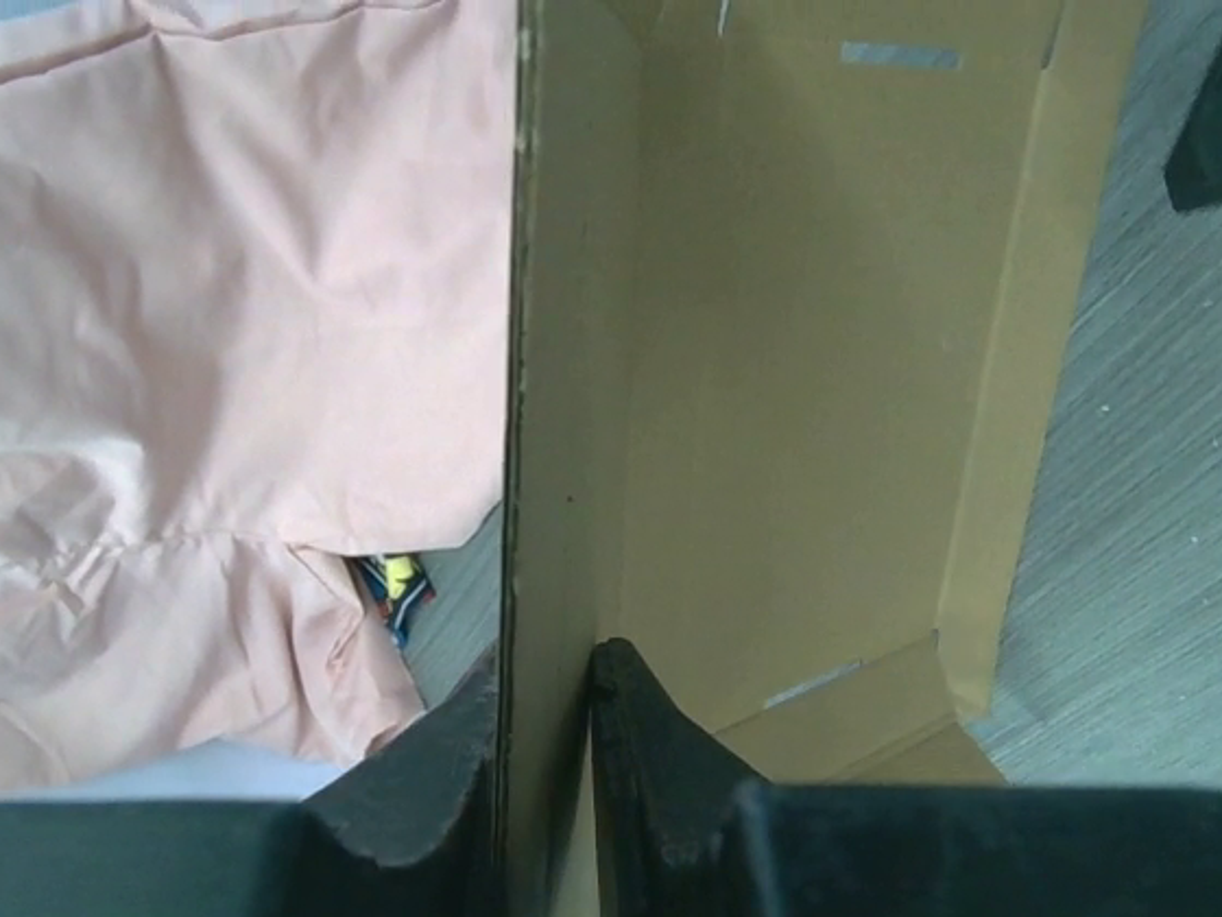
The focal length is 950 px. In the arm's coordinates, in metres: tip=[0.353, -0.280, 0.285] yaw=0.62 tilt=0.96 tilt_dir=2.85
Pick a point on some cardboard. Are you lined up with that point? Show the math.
Cardboard: pixel (810, 164)
Where the gripper would land if it went straight down: (1046, 487)
Error right in the picture ≈ -0.016 m
Error up in the picture ≈ 0.091 m
Picture right, in the arm's axes = (cos(yaw), sin(yaw)) = (cos(0.62), sin(0.62)) = (0.814, 0.581)
Picture up, in the arm's axes = (-sin(yaw), cos(yaw)) = (-0.581, 0.814)
Move = error right × picture right + error up × picture up = -0.016 × (0.814, 0.581) + 0.091 × (-0.581, 0.814) = (-0.066, 0.065) m
New position = tip + move = (0.353, -0.280) + (-0.066, 0.065) = (0.287, -0.215) m
Length of the move = √((-0.066)² + 0.065²) = 0.093 m
Lined up (within 0.02 m)? 0.093 ≥ 0.02, so no
